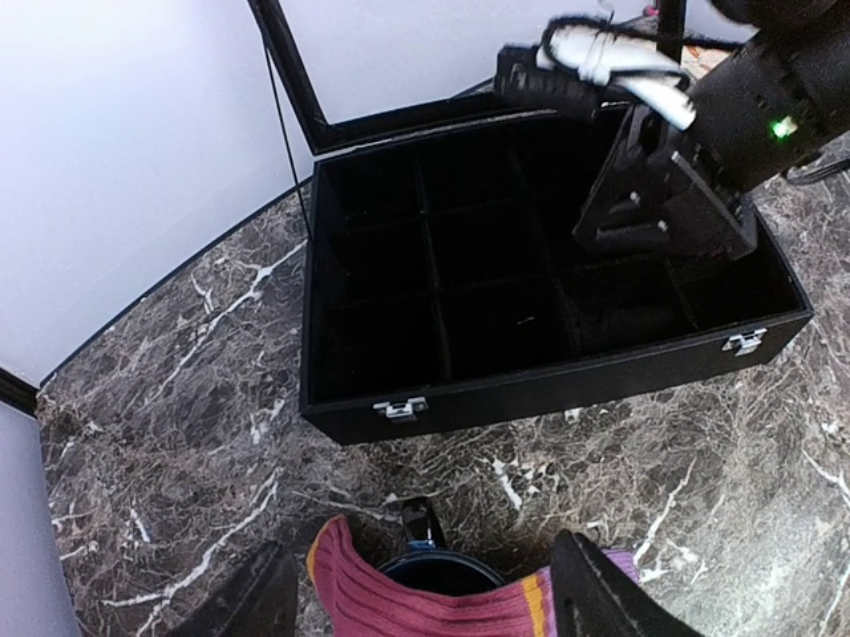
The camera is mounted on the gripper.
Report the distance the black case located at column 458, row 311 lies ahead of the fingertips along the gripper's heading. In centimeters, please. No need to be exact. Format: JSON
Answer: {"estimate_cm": 24}
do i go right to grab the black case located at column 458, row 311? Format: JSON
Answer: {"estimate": true}
